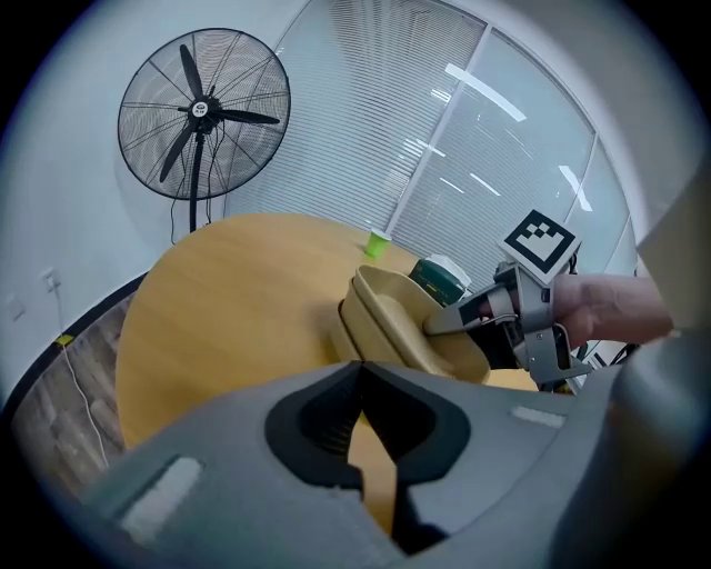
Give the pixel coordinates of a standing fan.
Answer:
[204, 110]

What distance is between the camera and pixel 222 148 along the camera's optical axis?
0.533 m

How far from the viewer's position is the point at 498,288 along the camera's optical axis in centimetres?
13.6

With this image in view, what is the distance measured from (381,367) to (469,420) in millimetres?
60

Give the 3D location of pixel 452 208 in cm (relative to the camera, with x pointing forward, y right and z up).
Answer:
(79.2, 51.0, 39.6)

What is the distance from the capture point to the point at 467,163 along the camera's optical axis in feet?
2.208

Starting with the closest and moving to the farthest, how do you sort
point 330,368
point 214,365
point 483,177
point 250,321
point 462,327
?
point 330,368 → point 214,365 → point 462,327 → point 250,321 → point 483,177

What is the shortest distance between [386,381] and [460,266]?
1057 mm

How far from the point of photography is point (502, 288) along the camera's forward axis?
0.437 feet

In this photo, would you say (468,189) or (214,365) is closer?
(214,365)

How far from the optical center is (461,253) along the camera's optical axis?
2.934 ft

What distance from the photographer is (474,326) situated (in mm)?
145

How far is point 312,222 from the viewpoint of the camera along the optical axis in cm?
57.1

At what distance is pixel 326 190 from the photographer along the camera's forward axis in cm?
83.5

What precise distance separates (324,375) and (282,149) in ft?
3.600

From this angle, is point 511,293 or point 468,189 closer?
point 511,293

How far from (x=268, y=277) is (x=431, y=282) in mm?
407

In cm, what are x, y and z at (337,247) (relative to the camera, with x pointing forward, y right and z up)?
(47.6, -5.9, 10.0)
